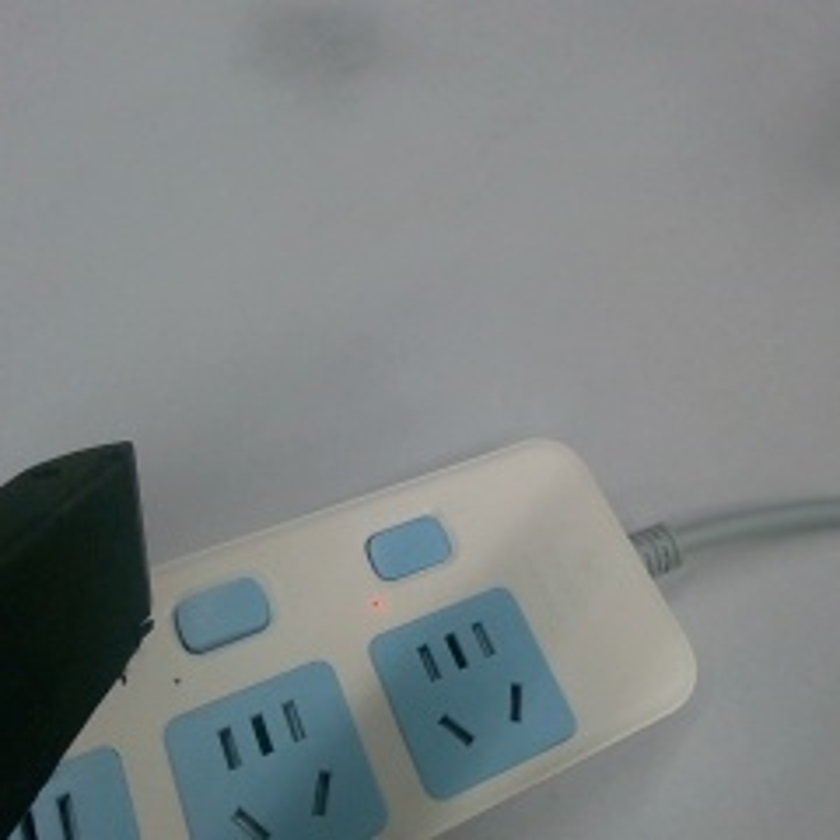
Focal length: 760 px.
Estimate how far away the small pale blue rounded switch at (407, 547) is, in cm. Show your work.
True span ~ 1.8 cm
Endpoints: (373, 561), (445, 534)
Span in the image = sqrt((445 - 373)**2 + (561 - 534)**2) = 77 px
Depth = focal length * true span / span in the image = 760 * 1.8 / 77 = 17.8 cm
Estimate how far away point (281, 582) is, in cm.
16.6
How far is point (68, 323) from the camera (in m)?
0.222
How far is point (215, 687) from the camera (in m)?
0.154
